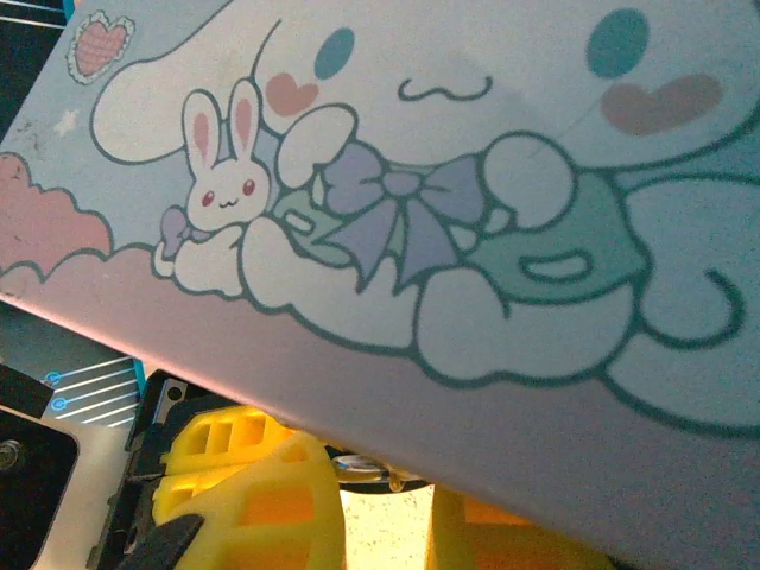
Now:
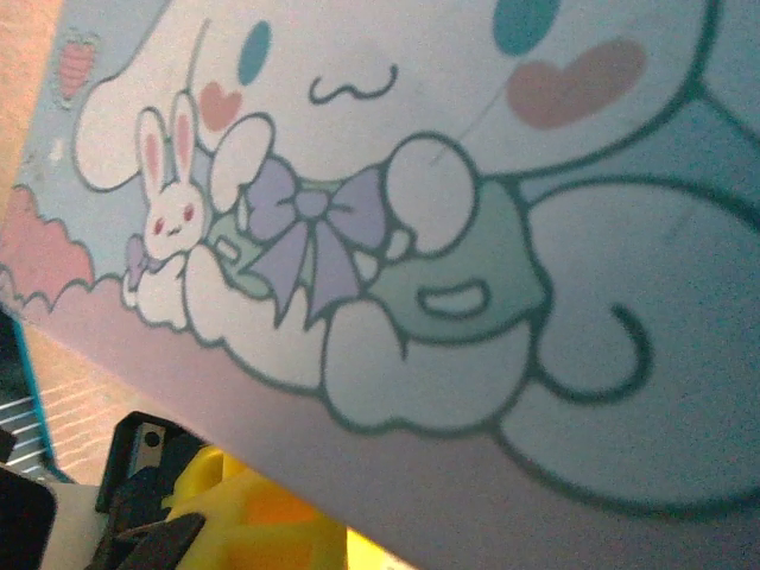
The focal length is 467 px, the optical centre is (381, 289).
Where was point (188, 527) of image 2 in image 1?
on the gripper
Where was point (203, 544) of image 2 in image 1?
on the gripper
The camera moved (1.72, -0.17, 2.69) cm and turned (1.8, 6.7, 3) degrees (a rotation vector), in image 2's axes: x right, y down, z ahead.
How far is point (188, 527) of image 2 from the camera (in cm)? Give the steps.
Same point in image 1: it moves with the camera, so can't triangulate
Estimated depth ≈ 6.0 cm
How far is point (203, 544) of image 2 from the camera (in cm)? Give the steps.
Same point in image 1: it moves with the camera, so can't triangulate
Estimated depth ≈ 5.7 cm
